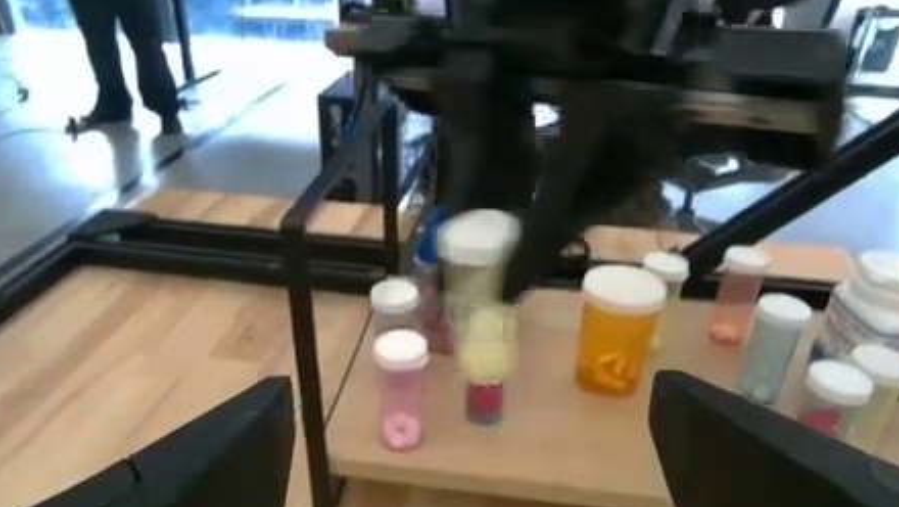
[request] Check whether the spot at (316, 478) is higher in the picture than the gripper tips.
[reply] No.
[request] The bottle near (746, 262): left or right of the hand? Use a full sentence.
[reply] For alignment with the bottle near (746, 262), the direction of travel is right.
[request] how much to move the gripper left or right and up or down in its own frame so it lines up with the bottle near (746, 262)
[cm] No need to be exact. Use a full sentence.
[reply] The sideways and vertical offset from the gripper's axis to the bottle near (746, 262) is 20 centimetres right and 7 centimetres down.
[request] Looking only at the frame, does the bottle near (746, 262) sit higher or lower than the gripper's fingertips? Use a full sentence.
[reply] The bottle near (746, 262) is higher in the frame.
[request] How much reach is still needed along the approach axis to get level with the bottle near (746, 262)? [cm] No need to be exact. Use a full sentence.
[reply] Only counting the approach direction, the bottle near (746, 262) is forward of the fingertip plane by 29 centimetres.
